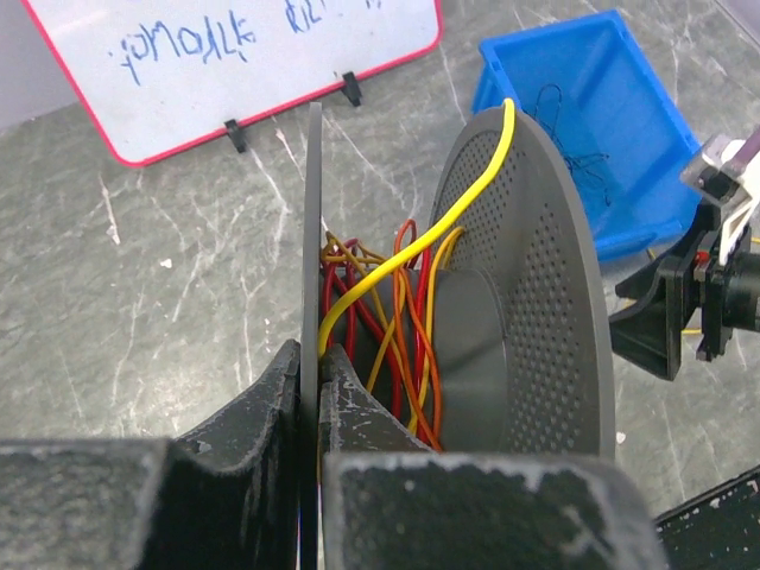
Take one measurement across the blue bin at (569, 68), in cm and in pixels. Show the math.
Real size ≈ 25.5 cm
Edge pixels: (526, 30), (656, 242)
Size in the image = √((656 - 526)² + (242 - 30)²) = 249 px
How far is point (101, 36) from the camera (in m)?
0.522
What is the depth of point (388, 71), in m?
0.658
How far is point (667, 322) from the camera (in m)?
0.368
